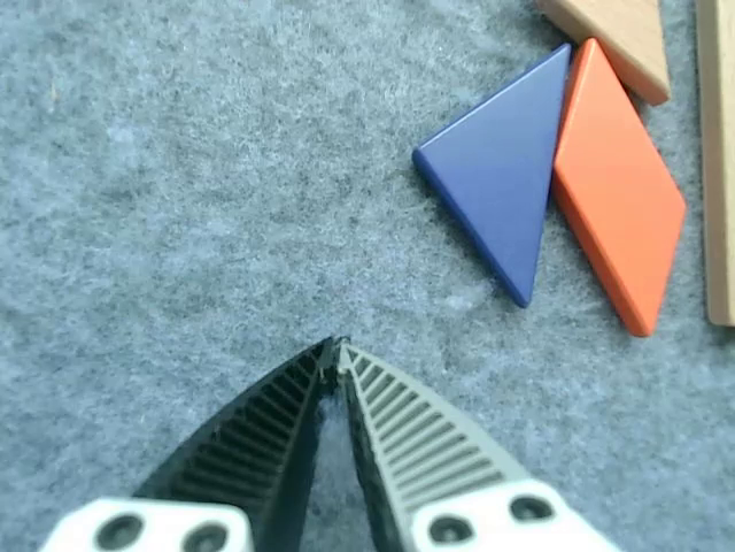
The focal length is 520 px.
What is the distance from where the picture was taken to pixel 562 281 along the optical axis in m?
0.134

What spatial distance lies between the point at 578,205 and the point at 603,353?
3.9cm

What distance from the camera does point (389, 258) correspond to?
0.132 metres

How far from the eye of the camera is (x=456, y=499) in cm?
7.4

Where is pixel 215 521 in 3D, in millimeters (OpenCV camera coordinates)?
(-20, 33, 70)

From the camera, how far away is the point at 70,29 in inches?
5.14

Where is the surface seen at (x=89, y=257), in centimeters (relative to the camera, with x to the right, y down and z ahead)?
(-6.9, -0.4, 12.9)

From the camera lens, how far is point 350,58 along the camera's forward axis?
0.438 ft

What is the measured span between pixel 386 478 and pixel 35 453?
0.316 feet

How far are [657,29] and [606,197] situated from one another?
4.4 cm

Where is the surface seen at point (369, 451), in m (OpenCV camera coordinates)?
(0.000, 0.031, 0.091)

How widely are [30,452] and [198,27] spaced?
0.372 ft

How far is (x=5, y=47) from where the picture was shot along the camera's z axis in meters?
0.130

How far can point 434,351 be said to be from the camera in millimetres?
132

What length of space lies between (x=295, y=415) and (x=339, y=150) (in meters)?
0.067

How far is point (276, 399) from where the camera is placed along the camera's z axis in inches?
4.12

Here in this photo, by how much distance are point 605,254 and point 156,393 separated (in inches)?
4.55

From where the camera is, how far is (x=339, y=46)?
0.133 m
